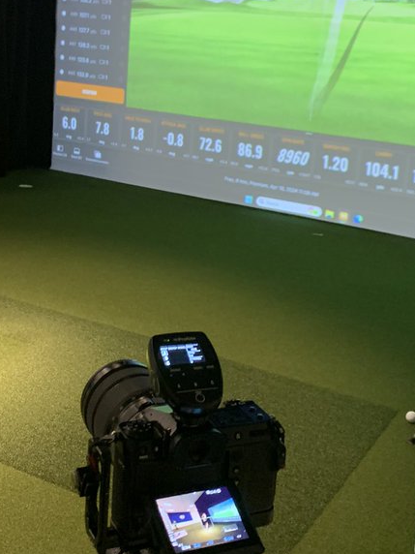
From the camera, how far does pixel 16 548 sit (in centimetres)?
216

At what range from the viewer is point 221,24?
17.7ft

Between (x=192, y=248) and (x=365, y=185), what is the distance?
45.4 inches

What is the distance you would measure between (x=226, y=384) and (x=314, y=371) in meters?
0.37

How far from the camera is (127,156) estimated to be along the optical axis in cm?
579

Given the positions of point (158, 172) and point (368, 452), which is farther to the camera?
point (158, 172)

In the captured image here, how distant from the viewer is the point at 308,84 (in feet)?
16.9

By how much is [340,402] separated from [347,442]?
264mm

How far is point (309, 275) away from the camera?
4335mm

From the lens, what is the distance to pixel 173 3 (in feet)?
18.1

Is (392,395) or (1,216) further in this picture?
(1,216)

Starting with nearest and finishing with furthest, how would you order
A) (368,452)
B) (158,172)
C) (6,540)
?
(6,540)
(368,452)
(158,172)

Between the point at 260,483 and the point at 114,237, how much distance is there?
146 inches

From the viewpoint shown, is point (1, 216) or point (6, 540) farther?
point (1, 216)

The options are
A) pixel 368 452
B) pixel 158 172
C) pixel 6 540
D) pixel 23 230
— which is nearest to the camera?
pixel 6 540

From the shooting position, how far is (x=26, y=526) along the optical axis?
2.25 meters

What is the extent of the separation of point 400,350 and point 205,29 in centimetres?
275

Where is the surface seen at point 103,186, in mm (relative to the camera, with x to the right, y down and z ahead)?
(-690, -598, 5807)

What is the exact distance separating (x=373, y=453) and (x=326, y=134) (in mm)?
2772

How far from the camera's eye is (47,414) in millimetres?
2809

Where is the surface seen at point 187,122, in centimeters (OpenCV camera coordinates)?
(-13, -97, 555)

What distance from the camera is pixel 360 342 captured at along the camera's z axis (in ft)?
11.7

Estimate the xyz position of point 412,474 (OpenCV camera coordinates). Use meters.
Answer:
(0.59, 0.57, 2.67)
